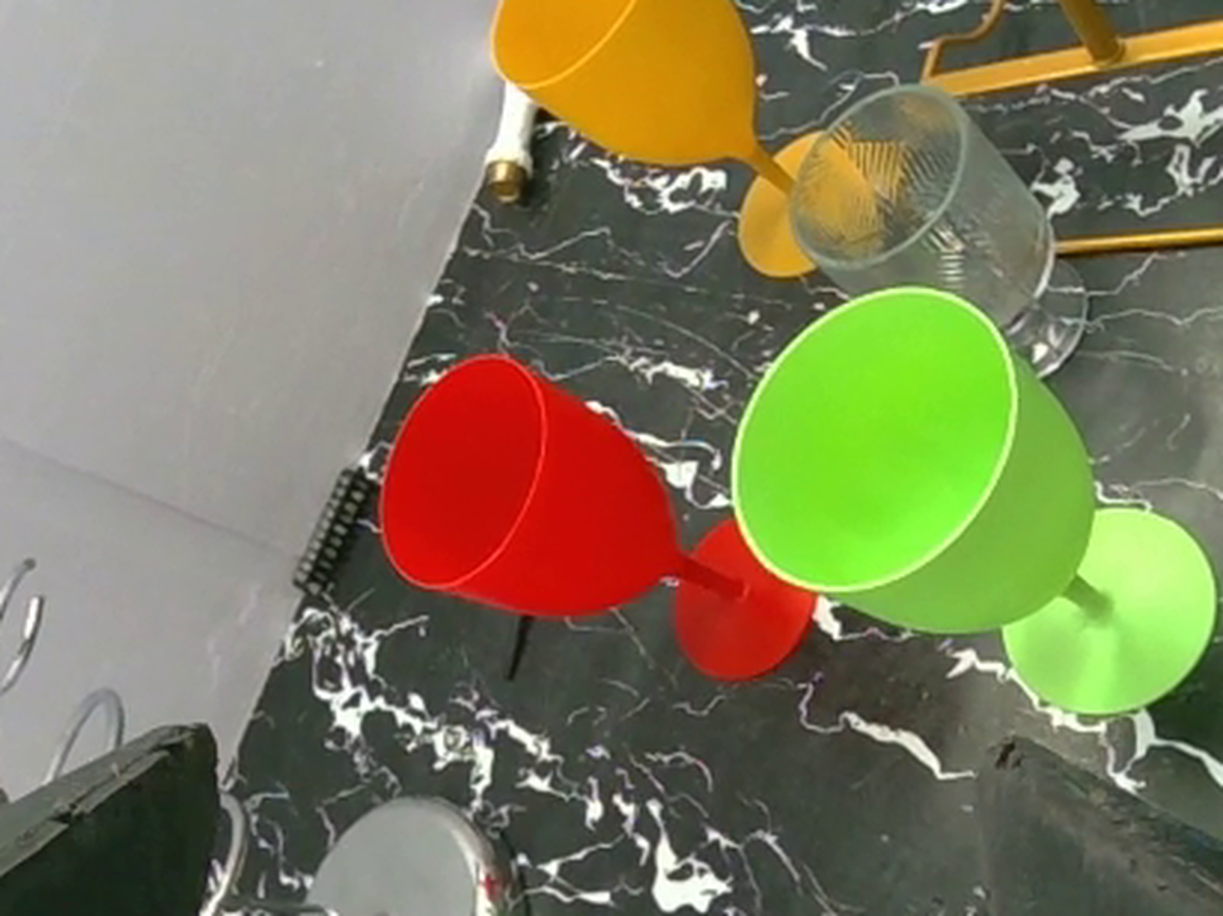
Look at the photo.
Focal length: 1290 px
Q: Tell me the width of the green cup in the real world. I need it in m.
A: 0.097
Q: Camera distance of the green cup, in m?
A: 0.380
